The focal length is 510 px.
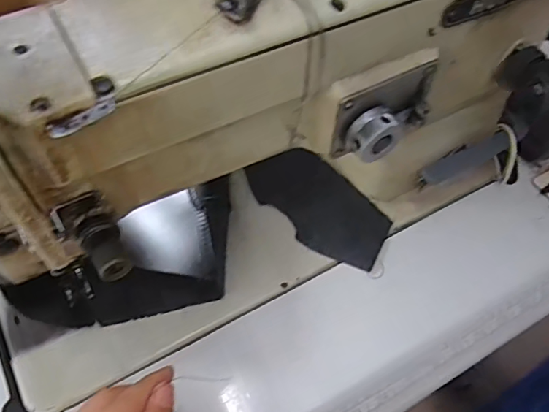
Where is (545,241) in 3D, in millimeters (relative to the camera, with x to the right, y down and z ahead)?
(246, 32, 464)

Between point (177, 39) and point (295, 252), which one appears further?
point (295, 252)

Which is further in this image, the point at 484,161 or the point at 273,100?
the point at 484,161

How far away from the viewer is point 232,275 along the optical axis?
43.6 centimetres

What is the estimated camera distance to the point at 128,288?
0.420 meters

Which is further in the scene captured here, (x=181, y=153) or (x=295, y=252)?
(x=295, y=252)

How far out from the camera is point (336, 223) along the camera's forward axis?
17.88 inches

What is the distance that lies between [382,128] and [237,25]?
0.400 feet

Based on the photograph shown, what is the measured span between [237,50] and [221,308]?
0.739 ft

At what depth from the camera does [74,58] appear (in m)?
0.244

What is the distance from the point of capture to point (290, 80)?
0.295 meters

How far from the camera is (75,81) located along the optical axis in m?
0.238

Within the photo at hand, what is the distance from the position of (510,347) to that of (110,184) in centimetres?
110.5

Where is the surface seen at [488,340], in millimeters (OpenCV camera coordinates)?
(179, 112, 429)

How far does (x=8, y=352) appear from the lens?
395 mm

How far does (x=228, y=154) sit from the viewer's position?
32.8cm

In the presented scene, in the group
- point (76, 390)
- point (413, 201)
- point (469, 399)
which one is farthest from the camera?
point (469, 399)

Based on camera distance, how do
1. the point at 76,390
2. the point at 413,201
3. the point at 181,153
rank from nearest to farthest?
the point at 181,153 → the point at 76,390 → the point at 413,201

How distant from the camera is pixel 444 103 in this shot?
0.392 meters

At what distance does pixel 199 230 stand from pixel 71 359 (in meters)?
0.136

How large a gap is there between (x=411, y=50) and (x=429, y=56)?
0.019 m

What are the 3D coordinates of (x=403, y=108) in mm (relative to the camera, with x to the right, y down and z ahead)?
(91, -69, 360)

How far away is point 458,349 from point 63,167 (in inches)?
13.33
